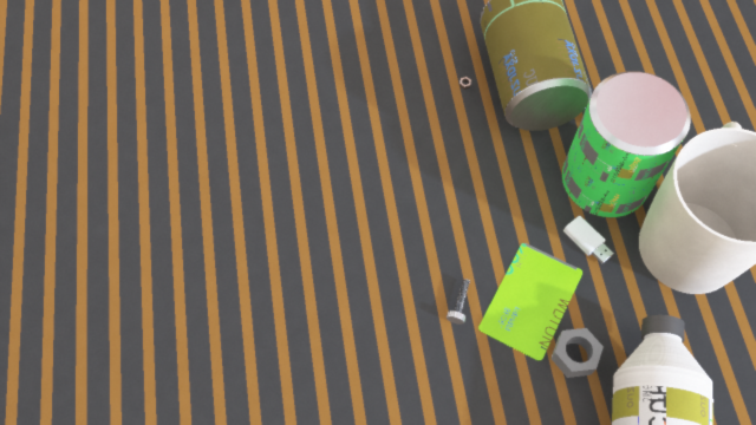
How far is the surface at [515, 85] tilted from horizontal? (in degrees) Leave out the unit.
54
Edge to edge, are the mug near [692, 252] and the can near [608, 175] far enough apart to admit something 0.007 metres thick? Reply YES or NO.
NO
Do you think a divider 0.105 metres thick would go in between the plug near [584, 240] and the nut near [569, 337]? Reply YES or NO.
NO
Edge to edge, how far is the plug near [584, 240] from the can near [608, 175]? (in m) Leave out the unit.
0.009
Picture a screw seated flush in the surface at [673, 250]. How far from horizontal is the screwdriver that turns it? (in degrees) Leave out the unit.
3
